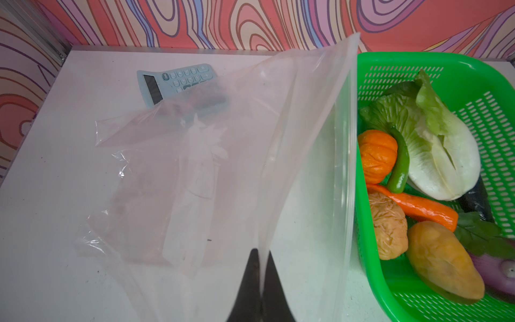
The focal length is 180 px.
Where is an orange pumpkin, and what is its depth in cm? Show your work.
Position in the image: (378, 144)
Opposite edges: (375, 130), (384, 178)
Span in pixels = √((384 - 375)² + (178 - 130)²) = 49 px
Physical span ≈ 7.3 cm
Distance = focal length × physical span / span in pixels = 180 × 7.3 / 49 = 26.8 cm
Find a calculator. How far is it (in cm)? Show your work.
Position in the image: (159, 85)
Opposite edges: (140, 91), (196, 64)
Span in pixels = √((196 - 140)² + (91 - 64)²) = 62 px
Physical span ≈ 12.6 cm
Distance = focal length × physical span / span in pixels = 180 × 12.6 / 62 = 36.6 cm
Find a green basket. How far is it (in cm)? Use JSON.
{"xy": [471, 86], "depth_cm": 31.7}
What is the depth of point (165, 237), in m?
0.27
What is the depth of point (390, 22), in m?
0.42
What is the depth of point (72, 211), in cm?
28.2
